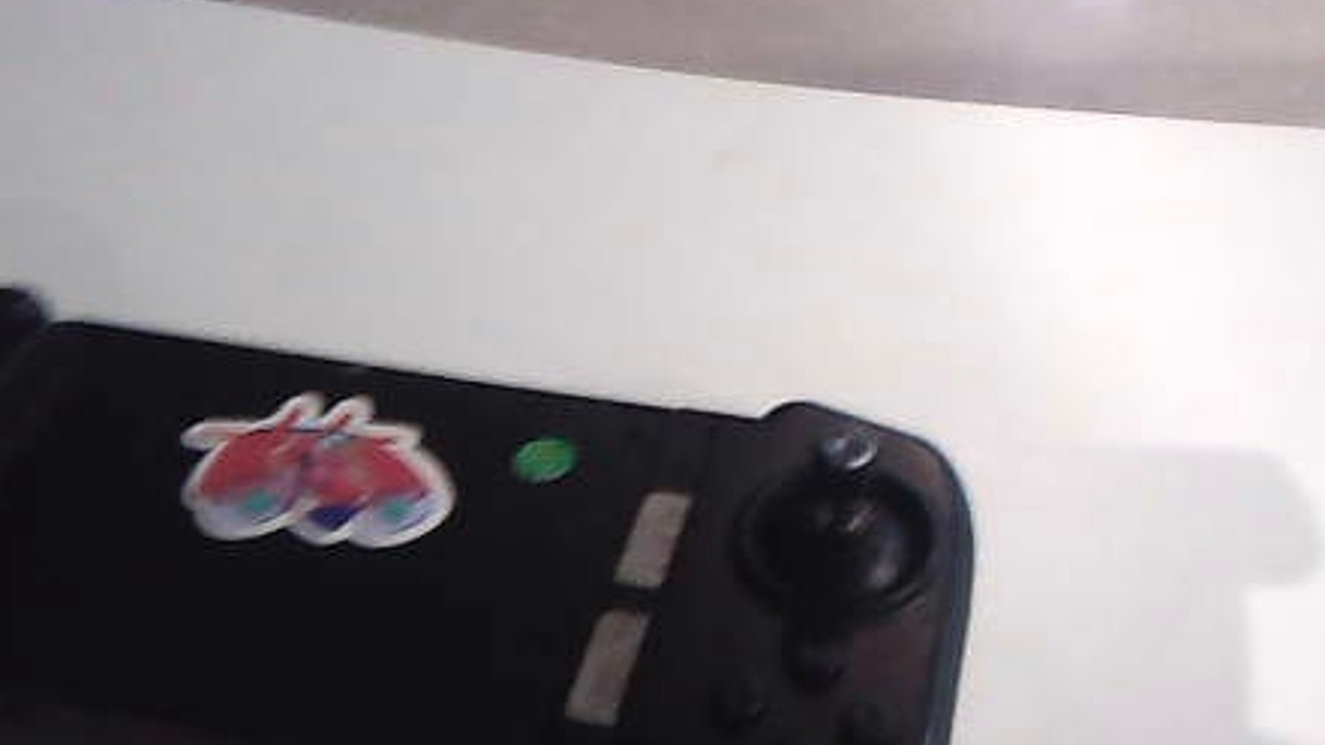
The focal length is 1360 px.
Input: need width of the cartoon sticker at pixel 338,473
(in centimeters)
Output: To grasp the cartoon sticker at pixel 338,473, the gripper must open about 4.2 centimeters.
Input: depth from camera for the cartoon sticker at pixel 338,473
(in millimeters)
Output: The camera is separated from the cartoon sticker at pixel 338,473 by 230 millimeters.
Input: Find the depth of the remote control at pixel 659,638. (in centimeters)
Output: From where the picture was taken, the remote control at pixel 659,638 is about 19.5 centimeters away.
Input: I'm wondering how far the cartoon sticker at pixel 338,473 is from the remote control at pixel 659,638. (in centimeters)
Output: The distance separating the remote control at pixel 659,638 and the cartoon sticker at pixel 338,473 is roughly 7.0 centimeters.
